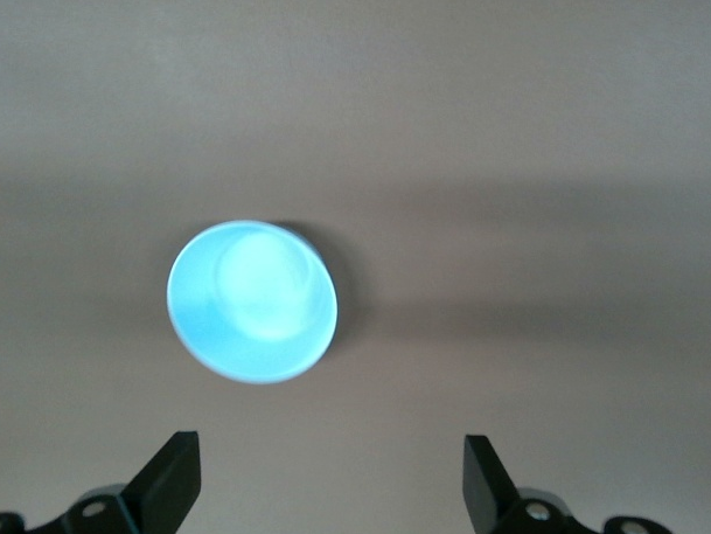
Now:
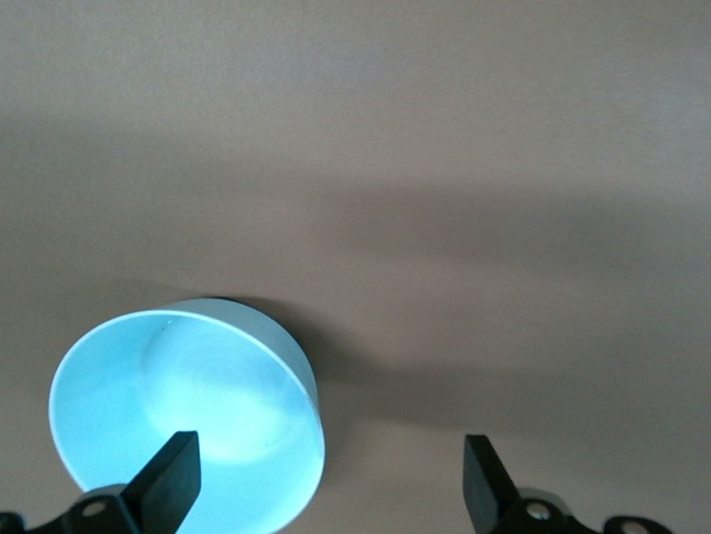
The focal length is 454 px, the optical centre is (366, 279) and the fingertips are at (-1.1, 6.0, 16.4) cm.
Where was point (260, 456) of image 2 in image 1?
[296, 333]
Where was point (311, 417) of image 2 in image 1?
[329, 299]
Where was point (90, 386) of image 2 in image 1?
[188, 281]
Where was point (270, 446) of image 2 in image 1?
[302, 325]
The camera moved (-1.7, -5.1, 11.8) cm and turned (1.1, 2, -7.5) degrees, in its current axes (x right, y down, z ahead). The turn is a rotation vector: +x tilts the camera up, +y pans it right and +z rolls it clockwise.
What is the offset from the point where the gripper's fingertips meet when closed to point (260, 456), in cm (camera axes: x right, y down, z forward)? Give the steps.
Same point in image 1: (296, 333)
Lens distortion: small
Corrected for the turn = (296, 333) rotated by (-1.1, -2, 7.5) degrees = (272, 331)
Parallax in y = 331 - 456 = -125 px
Pixels from centre = 331 - 279 = 52 px
Depth = (focal length × move down - pixels from centre × move ahead) / parallax = (454 × (-5.1) - 52 × 11.8) / (-125) = (-2315.4 - 613.6) / (-125) = -2929 / (-125) = 23.4 cm
Right of the camera = (x - centre x) × depth / focal length = (260 - 366) × 23.4 / 454 = -5.5 cm
Down from the camera = (y - centre y) × depth / focal length = (456 - 279) × 23.4 / 454 = 9.1 cm
From the fingertips = (right, down, depth) - fingertips = (-5.5, 9.1, 23.4) - (-1.1, 6.0, 16.4) = (-4.4, 3.1, 7.0) cm
Between the fingers? no
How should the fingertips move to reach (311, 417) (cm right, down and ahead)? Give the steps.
Same point in image 1: (329, 299)
Lens distortion: small
Corrected for the turn = (329, 299) rotated by (-1.1, -2, 7.5) degrees = (310, 302)
Parallax in y = 302 - 417 = -115 px
Pixels from centre = 302 - 279 = 23 px
Depth = (focal length × move down - pixels from centre × move ahead) / parallax = (454 × (-5.1) - 23 × 11.8) / (-115) = (-2315.4 - 271.4) / (-115) = -2586.8 / (-115) = 22.5 cm
Right of the camera = (x - centre x) × depth / focal length = (311 - 366) × 22.5 / 454 = -2.7 cm
Down from the camera = (y - centre y) × depth / focal length = (417 - 279) × 22.5 / 454 = 6.8 cm
From the fingertips = (right, down, depth) - fingertips = (-2.7, 6.8, 22.5) - (-1.1, 6.0, 16.4) = (-1.6, 0.8, 6.1) cm
Between the fingers? no
